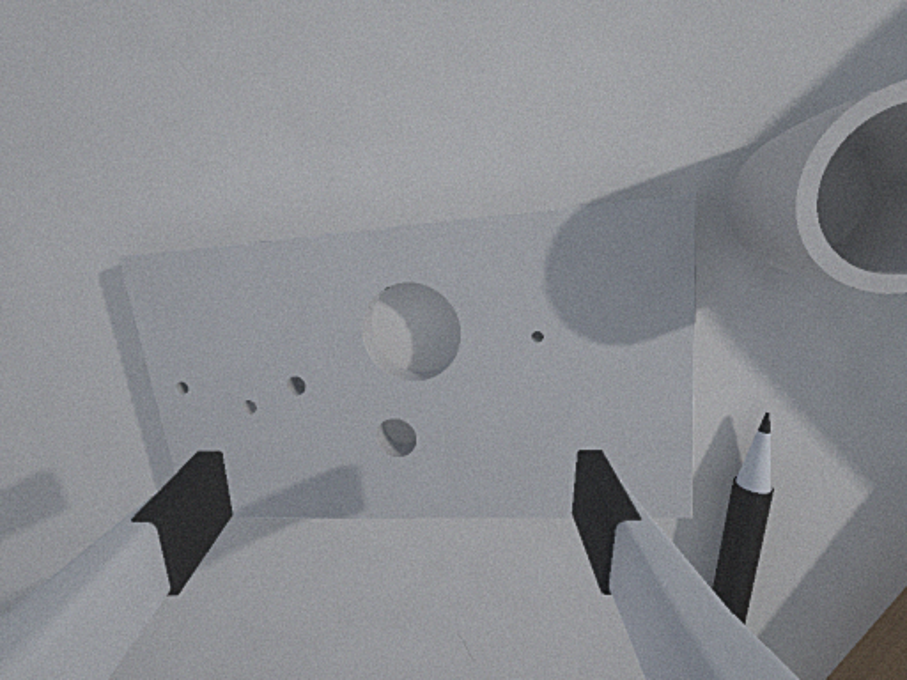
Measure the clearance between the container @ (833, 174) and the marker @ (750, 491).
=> 5.0cm
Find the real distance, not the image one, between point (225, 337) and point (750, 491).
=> 20.4cm
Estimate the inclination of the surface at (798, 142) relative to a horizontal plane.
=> 88 deg
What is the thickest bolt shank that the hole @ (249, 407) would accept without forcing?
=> 0.6cm
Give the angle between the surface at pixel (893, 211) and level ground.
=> 86 deg
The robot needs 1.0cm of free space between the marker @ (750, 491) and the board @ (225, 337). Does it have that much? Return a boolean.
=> true
